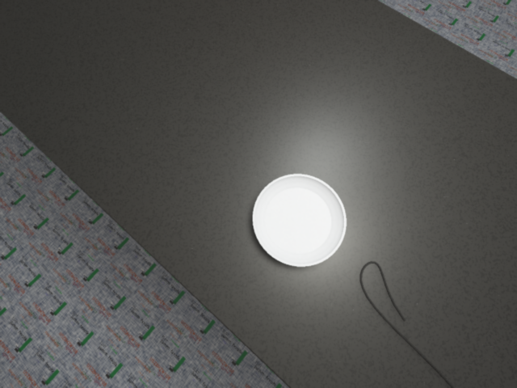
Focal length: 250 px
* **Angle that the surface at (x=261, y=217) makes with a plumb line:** 59 deg
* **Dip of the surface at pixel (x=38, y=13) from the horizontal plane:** 0 deg
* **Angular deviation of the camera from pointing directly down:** 16 deg
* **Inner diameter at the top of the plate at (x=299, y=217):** 0.142 metres
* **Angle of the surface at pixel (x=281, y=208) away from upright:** 90 deg
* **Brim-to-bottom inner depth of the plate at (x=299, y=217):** 0.014 metres
